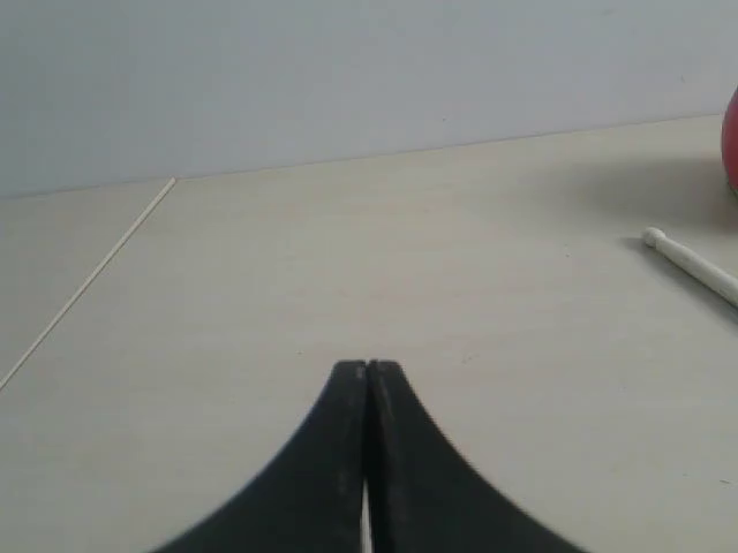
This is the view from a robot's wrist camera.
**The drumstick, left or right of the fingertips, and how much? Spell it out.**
Twenty-four centimetres to the right.

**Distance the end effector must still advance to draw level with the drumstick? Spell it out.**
Twenty-seven centimetres.

